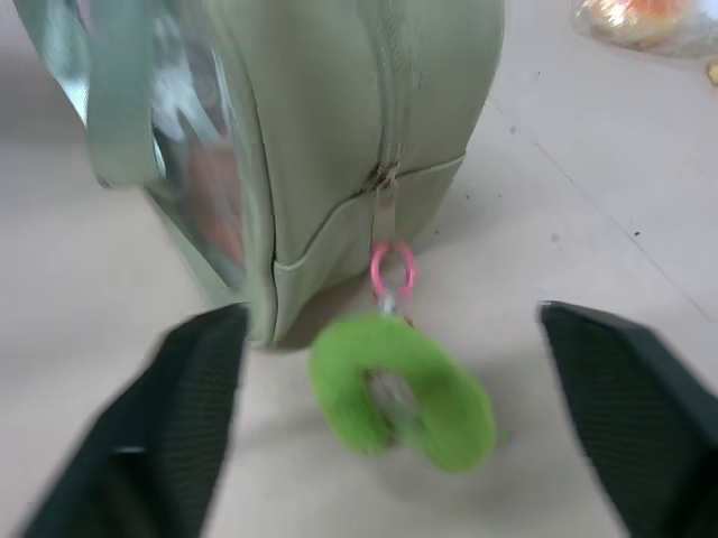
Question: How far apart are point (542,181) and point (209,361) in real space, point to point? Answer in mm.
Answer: 251

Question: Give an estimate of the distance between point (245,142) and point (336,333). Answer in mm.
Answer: 73

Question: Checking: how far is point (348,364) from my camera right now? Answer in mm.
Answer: 150

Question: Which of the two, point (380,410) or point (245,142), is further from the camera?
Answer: point (380,410)

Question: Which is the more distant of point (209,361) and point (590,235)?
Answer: point (590,235)

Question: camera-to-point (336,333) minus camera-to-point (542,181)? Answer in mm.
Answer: -116

